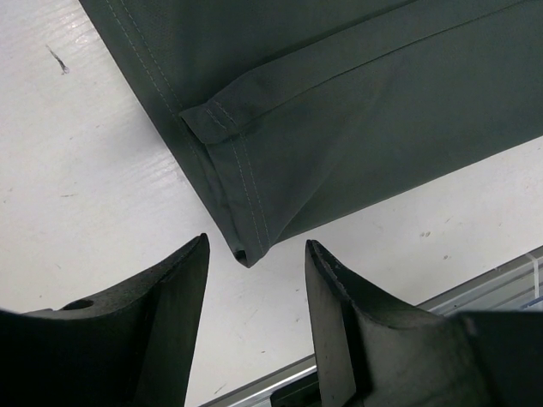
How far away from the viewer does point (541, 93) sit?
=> roughly 23.9 cm
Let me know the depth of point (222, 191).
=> roughly 22.0 cm
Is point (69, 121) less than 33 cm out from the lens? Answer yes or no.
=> yes
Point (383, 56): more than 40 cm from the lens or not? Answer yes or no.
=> no
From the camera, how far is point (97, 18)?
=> roughly 16.5 cm
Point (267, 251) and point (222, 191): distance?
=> roughly 5.4 cm
